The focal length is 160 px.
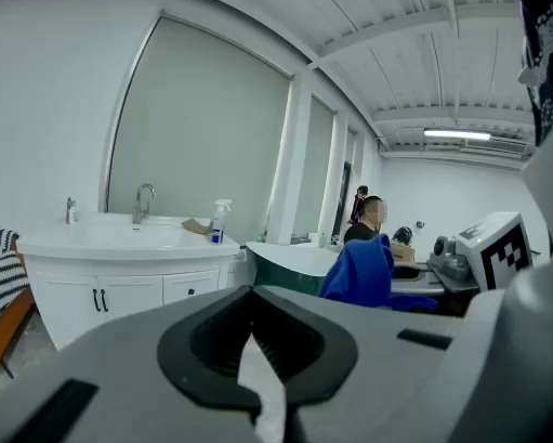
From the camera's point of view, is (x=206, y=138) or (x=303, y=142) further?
(x=303, y=142)

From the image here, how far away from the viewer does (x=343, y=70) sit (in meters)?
1.75

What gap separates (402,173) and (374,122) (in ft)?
5.54

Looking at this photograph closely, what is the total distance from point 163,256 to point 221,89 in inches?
59.50

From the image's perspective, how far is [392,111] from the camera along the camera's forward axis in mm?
2455

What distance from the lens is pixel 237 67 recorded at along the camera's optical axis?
47.68 inches

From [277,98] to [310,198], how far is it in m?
1.47

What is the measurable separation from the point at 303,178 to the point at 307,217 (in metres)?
0.63

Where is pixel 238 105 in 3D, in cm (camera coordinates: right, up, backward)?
(-34.7, 114.4, -134.4)

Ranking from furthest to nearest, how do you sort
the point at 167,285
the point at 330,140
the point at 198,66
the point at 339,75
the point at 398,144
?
the point at 398,144, the point at 330,140, the point at 339,75, the point at 198,66, the point at 167,285

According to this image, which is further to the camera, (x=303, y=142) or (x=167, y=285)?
(x=303, y=142)

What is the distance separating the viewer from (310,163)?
2286mm

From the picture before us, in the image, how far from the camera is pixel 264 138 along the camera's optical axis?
5.431 ft

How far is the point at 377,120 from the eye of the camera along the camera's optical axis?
2.71m

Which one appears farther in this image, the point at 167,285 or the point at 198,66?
the point at 198,66

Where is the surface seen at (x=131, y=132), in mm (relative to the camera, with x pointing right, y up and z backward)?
(-1049, 647, -807)

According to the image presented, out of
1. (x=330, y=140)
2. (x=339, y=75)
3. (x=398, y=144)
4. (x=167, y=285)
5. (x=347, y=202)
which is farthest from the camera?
(x=398, y=144)

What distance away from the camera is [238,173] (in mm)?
1545

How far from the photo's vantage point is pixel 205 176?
1313 mm

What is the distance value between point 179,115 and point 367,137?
3.64 meters

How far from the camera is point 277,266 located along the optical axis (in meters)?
1.06

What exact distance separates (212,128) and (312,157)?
1526mm

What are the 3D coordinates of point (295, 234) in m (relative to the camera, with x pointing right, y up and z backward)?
(0.292, -0.195, -2.443)
